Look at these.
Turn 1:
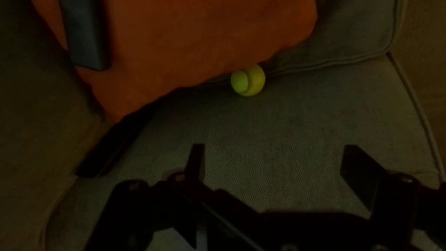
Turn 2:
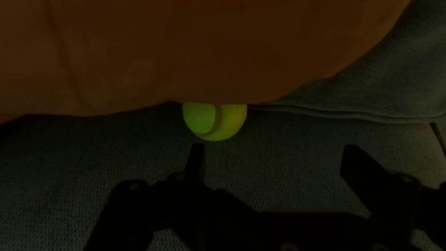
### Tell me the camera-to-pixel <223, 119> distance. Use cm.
roughly 22.4cm

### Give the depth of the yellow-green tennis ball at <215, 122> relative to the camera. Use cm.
roughly 22.6cm

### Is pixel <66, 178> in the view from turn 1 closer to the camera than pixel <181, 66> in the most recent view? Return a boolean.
false

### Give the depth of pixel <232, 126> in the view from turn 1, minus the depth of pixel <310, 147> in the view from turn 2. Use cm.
18.4cm

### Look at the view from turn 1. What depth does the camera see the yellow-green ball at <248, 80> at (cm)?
roughly 42.2cm

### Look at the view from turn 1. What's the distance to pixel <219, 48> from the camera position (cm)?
roughly 31.7cm

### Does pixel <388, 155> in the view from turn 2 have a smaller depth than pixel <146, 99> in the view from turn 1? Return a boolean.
true

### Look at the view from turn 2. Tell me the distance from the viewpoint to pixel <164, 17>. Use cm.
roughly 9.0cm

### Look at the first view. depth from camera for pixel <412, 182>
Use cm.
roughly 11.3cm

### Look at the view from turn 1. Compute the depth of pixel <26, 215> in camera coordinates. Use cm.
roughly 35.9cm

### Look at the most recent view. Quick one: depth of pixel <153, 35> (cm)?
roughly 9.6cm

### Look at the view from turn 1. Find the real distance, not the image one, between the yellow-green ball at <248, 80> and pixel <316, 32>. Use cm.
roughly 13.7cm

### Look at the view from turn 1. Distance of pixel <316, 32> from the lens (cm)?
roughly 42.1cm

